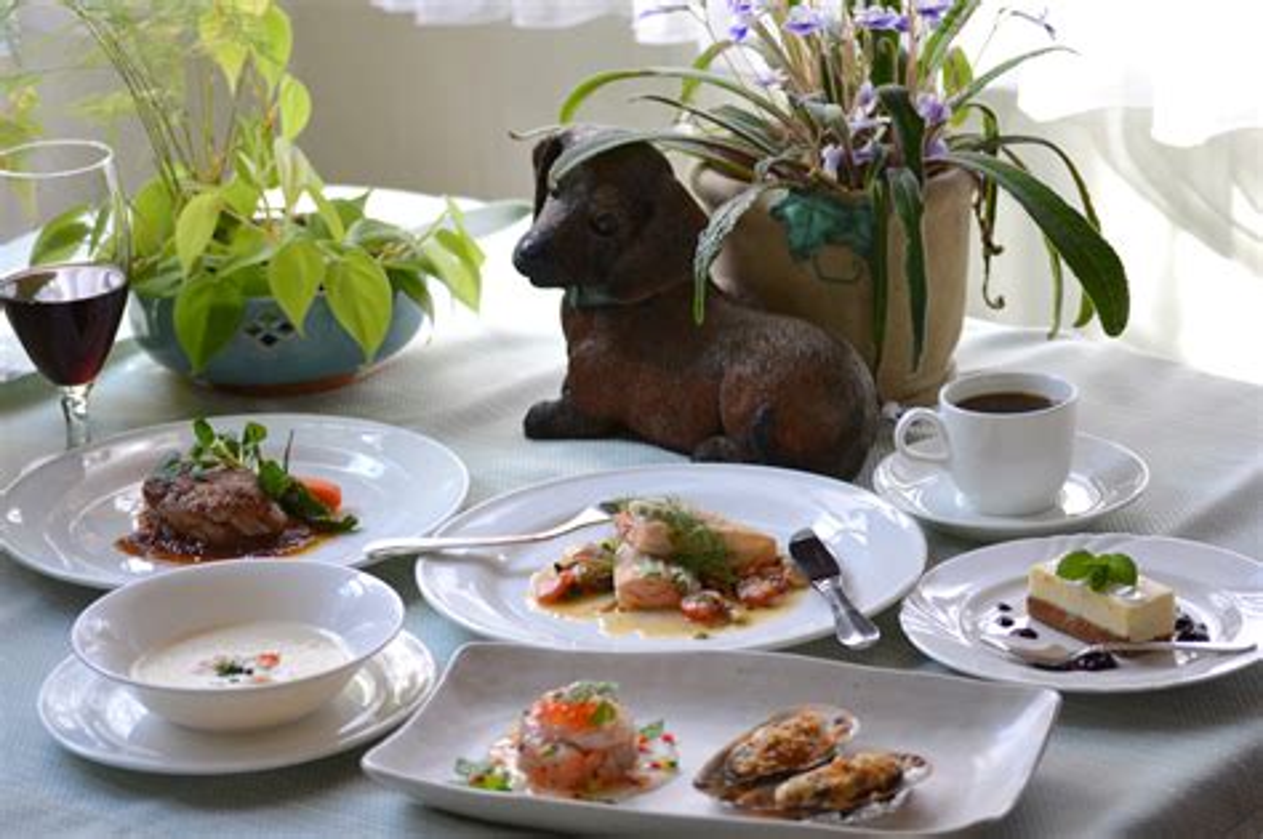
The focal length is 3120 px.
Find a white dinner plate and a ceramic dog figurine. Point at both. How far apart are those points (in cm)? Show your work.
White dinner plate: at (704, 486), depth ≈ 180.3 cm
Ceramic dog figurine: at (662, 339), depth ≈ 189.9 cm
Difference in the image plane ≈ 9.0 cm
Depth difference = 189.9 - 180.3 = 9.6 cm
Straight-line distance = √(difference in the image plane² + depth difference²) = √(9.0² + 9.6²) = 13.2 cm
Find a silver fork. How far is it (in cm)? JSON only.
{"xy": [1077, 653], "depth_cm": 158.3}
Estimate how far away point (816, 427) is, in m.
1.817
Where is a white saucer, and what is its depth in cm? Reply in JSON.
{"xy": [193, 752], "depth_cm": 152.7}
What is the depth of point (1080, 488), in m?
1.804
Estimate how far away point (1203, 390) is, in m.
1.967
